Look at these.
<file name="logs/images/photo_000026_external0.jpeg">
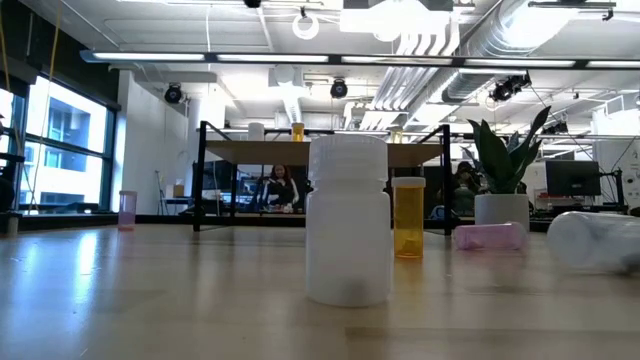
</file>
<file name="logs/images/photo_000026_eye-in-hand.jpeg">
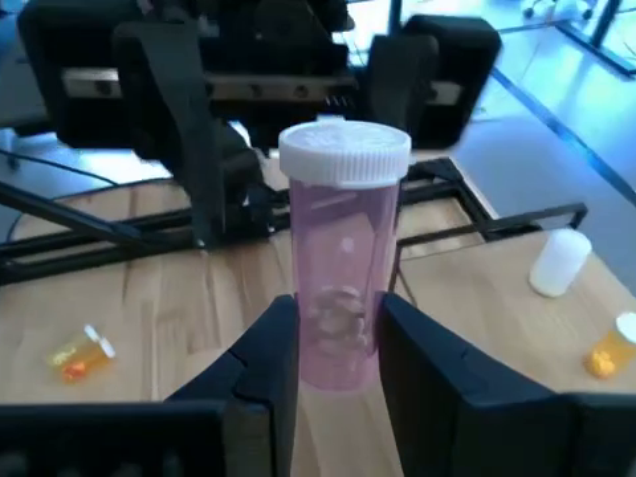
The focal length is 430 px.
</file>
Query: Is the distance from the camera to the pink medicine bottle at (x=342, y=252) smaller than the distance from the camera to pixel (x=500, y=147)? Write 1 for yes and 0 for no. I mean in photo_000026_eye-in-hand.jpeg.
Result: 1
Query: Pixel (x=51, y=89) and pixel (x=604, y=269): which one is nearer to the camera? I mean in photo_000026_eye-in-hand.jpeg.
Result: Pixel (x=51, y=89), it seems.
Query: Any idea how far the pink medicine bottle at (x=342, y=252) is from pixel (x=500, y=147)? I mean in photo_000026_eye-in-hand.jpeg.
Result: I get 232.9 centimeters.
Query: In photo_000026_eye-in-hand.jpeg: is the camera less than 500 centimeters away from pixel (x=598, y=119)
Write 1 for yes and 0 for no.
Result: 1
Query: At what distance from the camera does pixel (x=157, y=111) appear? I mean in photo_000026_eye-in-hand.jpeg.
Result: 15.7 centimeters.
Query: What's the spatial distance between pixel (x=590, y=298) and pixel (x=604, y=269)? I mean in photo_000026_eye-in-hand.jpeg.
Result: ~4.3 centimeters
